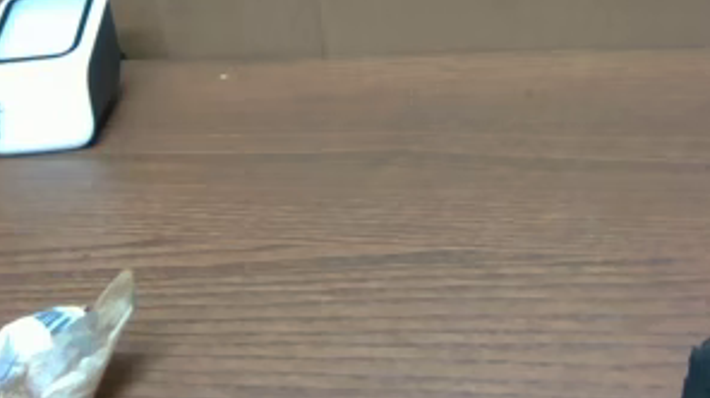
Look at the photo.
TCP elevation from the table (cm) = 18.4
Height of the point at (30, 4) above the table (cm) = 8.6
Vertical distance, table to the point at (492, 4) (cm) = 3.9
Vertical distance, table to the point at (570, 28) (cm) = 1.8
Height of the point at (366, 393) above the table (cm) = 0.0
